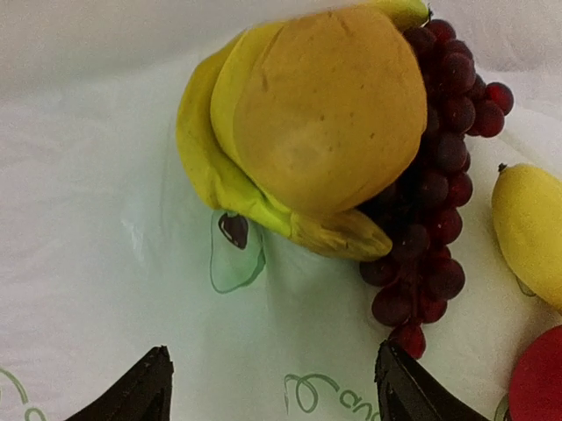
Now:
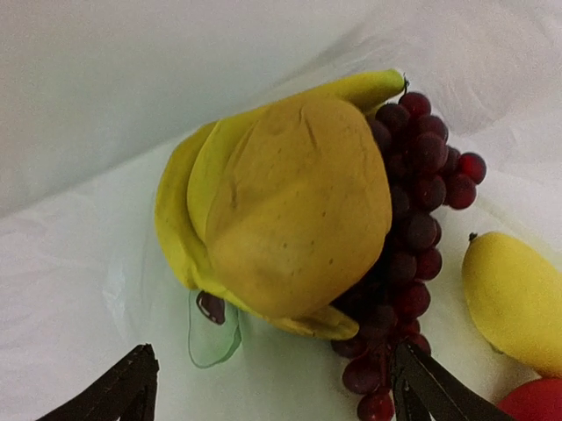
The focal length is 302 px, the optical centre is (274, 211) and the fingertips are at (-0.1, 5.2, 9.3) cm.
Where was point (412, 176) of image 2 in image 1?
[440, 97]
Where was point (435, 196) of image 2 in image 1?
[464, 117]
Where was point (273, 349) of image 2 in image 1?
[299, 277]
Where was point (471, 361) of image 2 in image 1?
[501, 301]
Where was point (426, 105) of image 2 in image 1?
[451, 31]
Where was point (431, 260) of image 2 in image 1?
[462, 184]
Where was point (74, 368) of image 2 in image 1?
[92, 301]
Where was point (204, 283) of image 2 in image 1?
[227, 198]
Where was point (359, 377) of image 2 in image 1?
[390, 306]
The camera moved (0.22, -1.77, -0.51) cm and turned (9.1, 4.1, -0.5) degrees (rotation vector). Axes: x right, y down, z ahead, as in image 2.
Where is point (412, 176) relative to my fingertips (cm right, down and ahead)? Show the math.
Match in image 1: (440, 97)
Lens distortion: too large to triangulate
Depth by eye ≈ 14.0 cm
Right of the camera ≈ 6.9 cm
Down from the camera ≈ -1.7 cm
Offset = (right, down, depth) - fingertips = (6.9, -1.7, 14.0) - (-0.1, 5.2, 9.3) = (7.0, -6.9, 4.7) cm
Would the fingertips close on that exact spot? no
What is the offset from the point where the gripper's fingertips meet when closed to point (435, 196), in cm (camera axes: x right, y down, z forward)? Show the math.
Match in image 1: (464, 117)
Lens distortion: too large to triangulate
Depth by eye ≈ 13.7 cm
Right of the camera ≈ 8.0 cm
Down from the camera ≈ -0.7 cm
Offset = (right, down, depth) - fingertips = (8.0, -0.7, 13.7) - (-0.1, 5.2, 9.3) = (8.1, -5.9, 4.4) cm
Would the fingertips close on that exact spot? no
